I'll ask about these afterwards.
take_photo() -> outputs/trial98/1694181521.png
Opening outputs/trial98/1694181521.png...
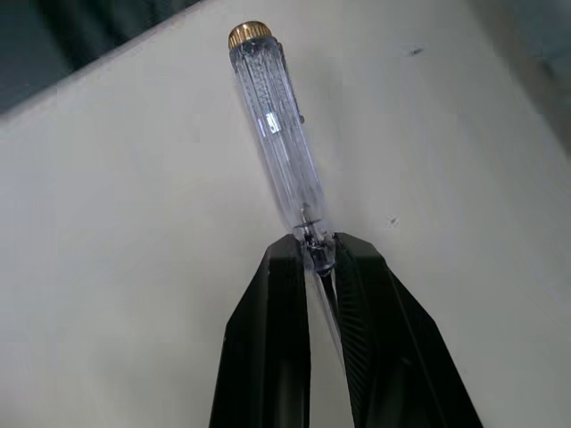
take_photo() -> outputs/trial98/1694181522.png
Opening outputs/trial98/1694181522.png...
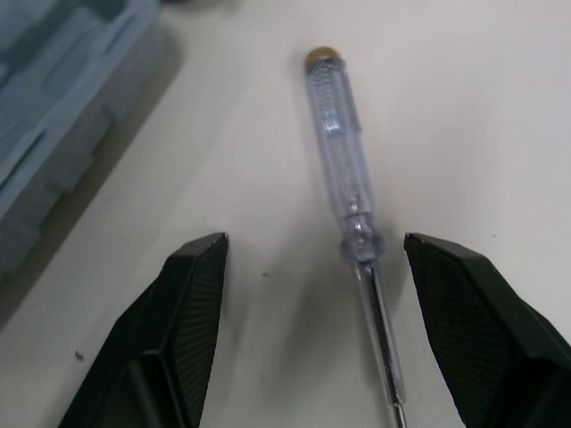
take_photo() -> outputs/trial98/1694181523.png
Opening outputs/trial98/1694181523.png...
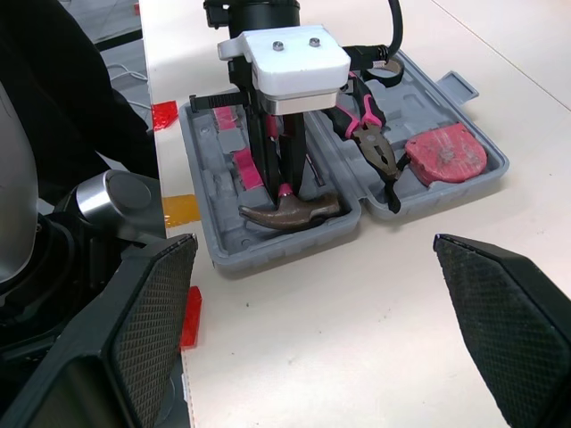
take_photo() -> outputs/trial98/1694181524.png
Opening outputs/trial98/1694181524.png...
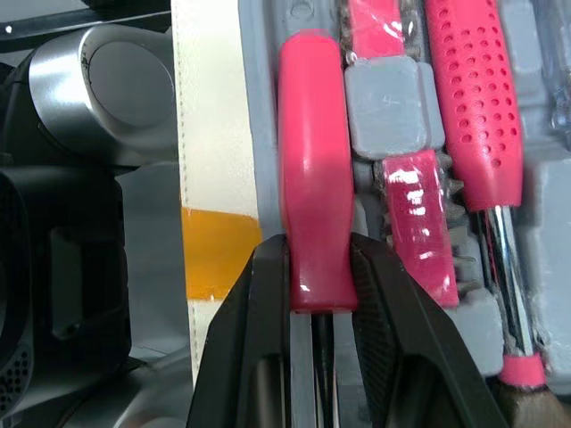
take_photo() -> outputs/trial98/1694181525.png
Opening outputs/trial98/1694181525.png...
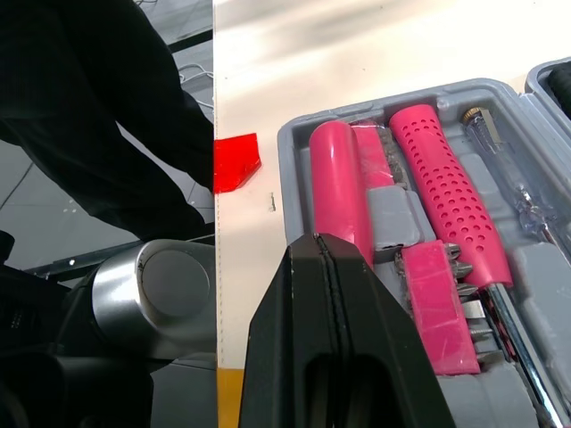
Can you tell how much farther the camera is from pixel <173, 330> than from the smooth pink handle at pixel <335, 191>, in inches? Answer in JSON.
{"estimate_in": 4.1}
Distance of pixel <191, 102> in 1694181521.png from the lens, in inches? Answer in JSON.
{"estimate_in": 4.1}
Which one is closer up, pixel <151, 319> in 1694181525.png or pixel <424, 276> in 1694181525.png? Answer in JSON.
{"estimate": "pixel <424, 276> in 1694181525.png"}
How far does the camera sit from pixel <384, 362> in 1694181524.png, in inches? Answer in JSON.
{"estimate_in": 2.5}
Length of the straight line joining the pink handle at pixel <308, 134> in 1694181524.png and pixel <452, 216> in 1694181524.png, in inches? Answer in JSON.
{"estimate_in": 1.9}
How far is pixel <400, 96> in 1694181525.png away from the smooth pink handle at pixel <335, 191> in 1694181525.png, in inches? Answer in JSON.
{"estimate_in": 2.8}
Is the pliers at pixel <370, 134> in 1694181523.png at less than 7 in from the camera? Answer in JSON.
{"estimate": false}
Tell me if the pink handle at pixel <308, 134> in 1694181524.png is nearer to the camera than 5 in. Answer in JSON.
{"estimate": true}
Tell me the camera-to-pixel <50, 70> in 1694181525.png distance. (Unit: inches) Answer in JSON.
{"estimate_in": 19.3}
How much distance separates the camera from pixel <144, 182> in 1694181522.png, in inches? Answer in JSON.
{"estimate_in": 4.1}
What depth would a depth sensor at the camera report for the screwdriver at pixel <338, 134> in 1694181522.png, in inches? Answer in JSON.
{"estimate_in": 4.2}
